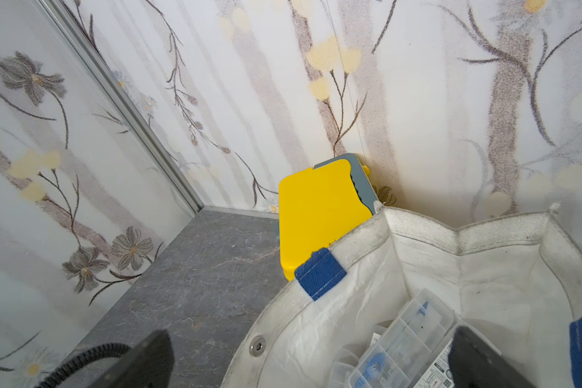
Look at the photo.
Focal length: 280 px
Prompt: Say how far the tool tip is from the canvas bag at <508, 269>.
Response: roughly 217 mm

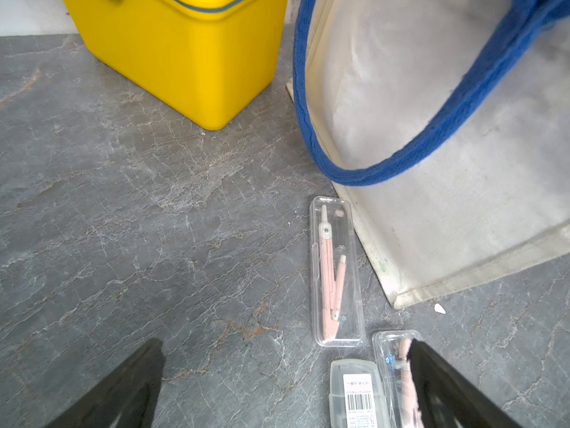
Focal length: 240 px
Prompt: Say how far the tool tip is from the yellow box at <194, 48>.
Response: roughly 227 mm

